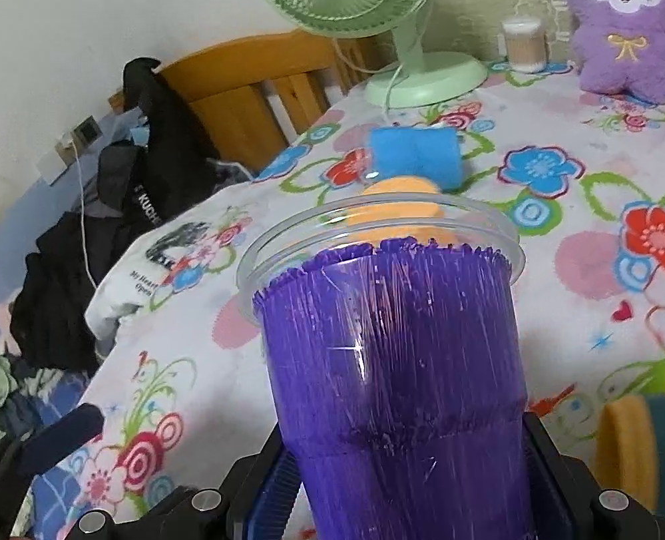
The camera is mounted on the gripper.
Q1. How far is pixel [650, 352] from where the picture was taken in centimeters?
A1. 17.7 centimeters

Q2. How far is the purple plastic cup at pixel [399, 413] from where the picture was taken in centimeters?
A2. 6.9 centimeters

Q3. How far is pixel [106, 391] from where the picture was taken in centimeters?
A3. 33.9 centimeters

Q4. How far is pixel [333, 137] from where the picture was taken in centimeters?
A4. 49.4 centimeters

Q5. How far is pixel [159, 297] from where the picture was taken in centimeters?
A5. 39.9 centimeters

